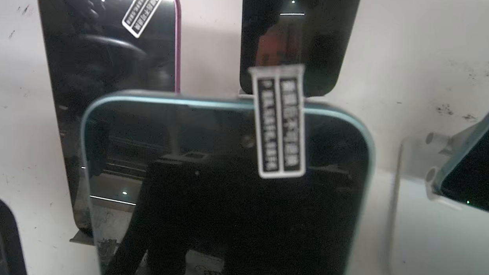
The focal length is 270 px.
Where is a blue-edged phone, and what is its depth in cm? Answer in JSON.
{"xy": [204, 135], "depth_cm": 6.5}
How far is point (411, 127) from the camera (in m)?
0.234
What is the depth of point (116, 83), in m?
0.141
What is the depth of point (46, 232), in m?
0.219
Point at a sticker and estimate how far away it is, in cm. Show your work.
Location: (279, 123)
Opposite edges: (276, 65), (284, 177)
Size in pixels = √((284 - 276)² + (177 - 65)²) = 112 px
Actual size ≈ 2.4 cm
Depth = focal length · actual size / size in pixels = 270 · 2.4 / 112 = 5.8 cm
